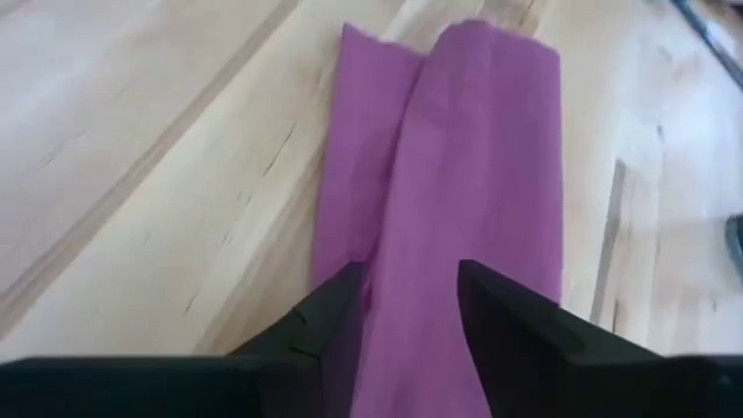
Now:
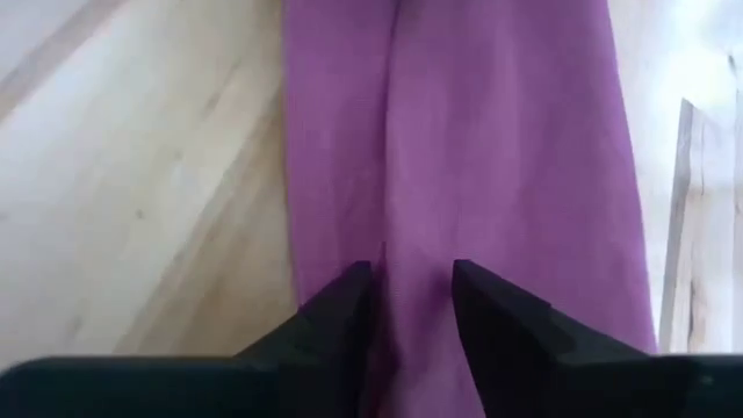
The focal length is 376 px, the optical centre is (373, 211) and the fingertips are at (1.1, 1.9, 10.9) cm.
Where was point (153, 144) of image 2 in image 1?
[234, 191]
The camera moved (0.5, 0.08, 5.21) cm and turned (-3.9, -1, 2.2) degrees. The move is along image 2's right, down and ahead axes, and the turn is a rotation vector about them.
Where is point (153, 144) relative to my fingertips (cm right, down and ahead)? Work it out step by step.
Same point in image 1: (234, 191)
Lens distortion: small
Without the rotation = (234, 191) rotated by (3.9, 1, -2.2) degrees = (240, 171)
Shift in x = 240 - 153 = 87 px
Pixels from centre = 240 - 373 = -133 px
Depth = (focal length * move right - pixels from centre * move ahead) / shift = (376 * 0.5 - (-133) * 5.21) / 87 = (188 - (-692.93)) / 87 = 880.93 / 87 = 10.1 cm
Right of the camera = (x - centre x) * depth / focal length = (153 - 373) * 10.1 / 376 = -5.9 cm
Down from the camera = (y - centre y) * depth / focal length = (144 - 211) * 10.1 / 376 = -1.8 cm
Offset = (right, down, depth) - fingertips = (-5.9, -1.8, 10.1) - (1.1, 1.9, 10.9) = (-7.0, -3.7, -0.8) cm
Between the fingers? no
